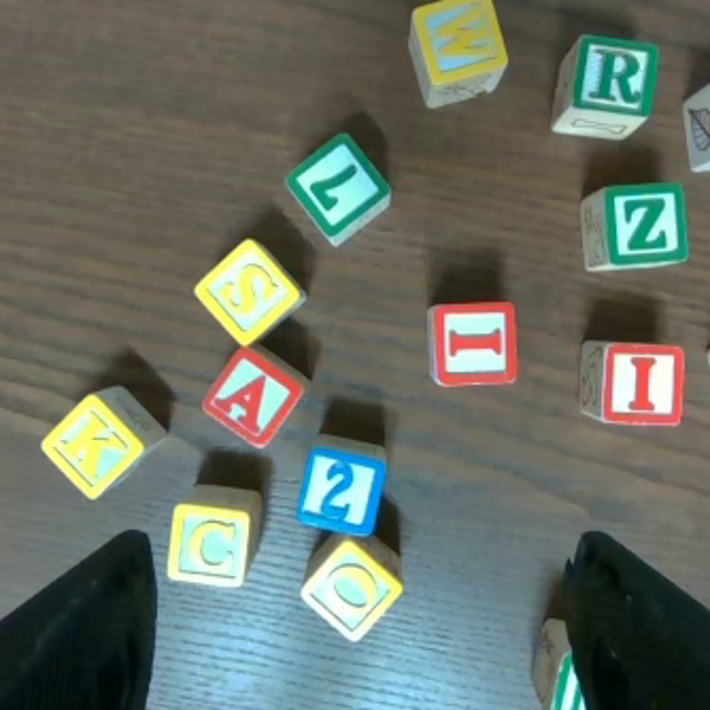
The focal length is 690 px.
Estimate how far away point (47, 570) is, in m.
0.295
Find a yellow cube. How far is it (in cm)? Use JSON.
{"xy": [249, 294], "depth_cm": 26.1}
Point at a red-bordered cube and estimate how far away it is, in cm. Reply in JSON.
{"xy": [254, 398], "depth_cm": 26.1}
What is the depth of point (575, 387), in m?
0.288
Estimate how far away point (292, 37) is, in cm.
28.9
